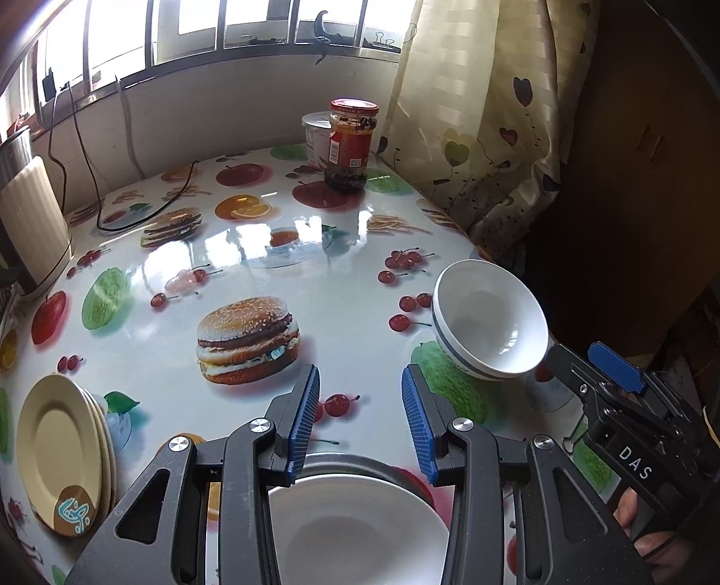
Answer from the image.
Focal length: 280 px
how far away is the point at x=193, y=259 from the camera in this shot
Answer in a sentence.
In camera coordinates, the point at x=193, y=259 has a depth of 27.5 centimetres.
Which one's nearer, the point at x=398, y=127 or the point at x=168, y=429? Answer in a sentence.
Looking at the point at x=398, y=127 and the point at x=168, y=429, the camera sits closer to the point at x=168, y=429.
How far does the camera sit from the point at x=423, y=302? Answer in a sentence.
In camera coordinates, the point at x=423, y=302 has a depth of 28.1 centimetres.
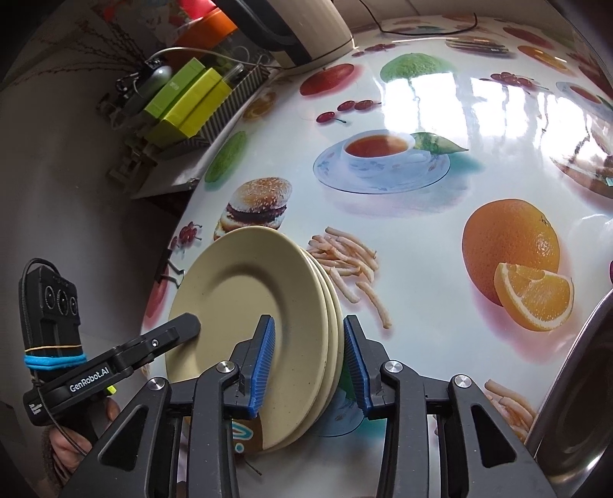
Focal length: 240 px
how far away is the point at x=121, y=229 from the camera in this shot
Answer in a sentence.
In camera coordinates, the point at x=121, y=229 has a depth of 76.9 centimetres.
Which one's nearer, the point at x=329, y=292 or the point at x=129, y=158? Answer in a sentence.
Looking at the point at x=329, y=292 and the point at x=129, y=158, the camera sits closer to the point at x=329, y=292.
How far does the camera sit from the point at x=294, y=248? Answer in a sentence.
In camera coordinates, the point at x=294, y=248 has a depth of 12.3 centimetres.
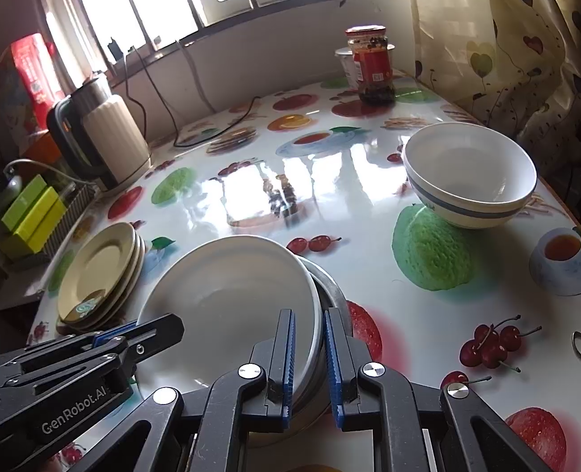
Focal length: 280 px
how far away is the point at x=258, y=468 from the camera in this shot
Answer in a sentence.
In camera coordinates, the point at x=258, y=468 has a depth of 12.6 centimetres.
Which one's nearer, the point at x=375, y=55 or the point at x=246, y=215? Answer in a sentence.
Looking at the point at x=375, y=55 and the point at x=246, y=215, the camera sits closer to the point at x=246, y=215.
How far does the camera sit from the point at x=206, y=364? Answer in a sentence.
In camera coordinates, the point at x=206, y=364 has a depth of 14.8 centimetres.
